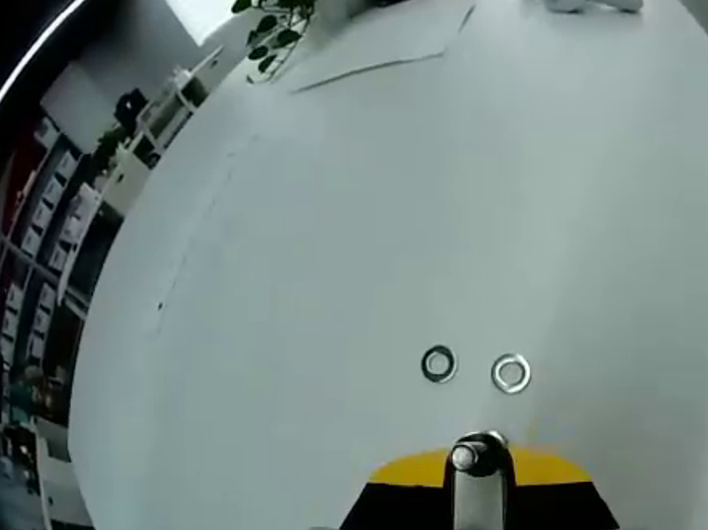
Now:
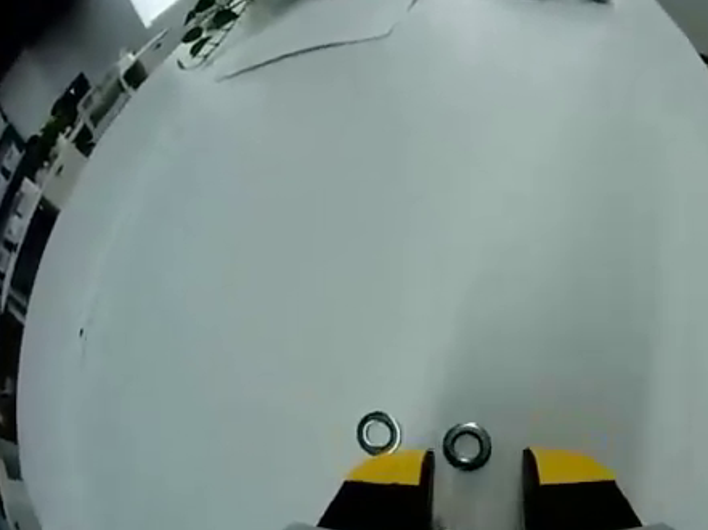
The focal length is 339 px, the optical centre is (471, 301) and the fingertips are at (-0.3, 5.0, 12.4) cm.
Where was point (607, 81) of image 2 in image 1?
[636, 84]
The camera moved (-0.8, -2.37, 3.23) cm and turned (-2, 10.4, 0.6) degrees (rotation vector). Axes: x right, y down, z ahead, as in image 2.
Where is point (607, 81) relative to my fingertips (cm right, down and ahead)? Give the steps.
Match in image 1: (636, 84)
Lens distortion: too large to triangulate
Depth ≈ 20.4 cm
Right of the camera ≈ 10.4 cm
Down from the camera ≈ -16.8 cm
From the fingertips = (right, down, depth) − fingertips = (10.4, -16.8, 20.4) − (-0.3, 5.0, 12.4) = (10.7, -21.8, 8.0) cm
Would the fingertips close on that exact spot? no
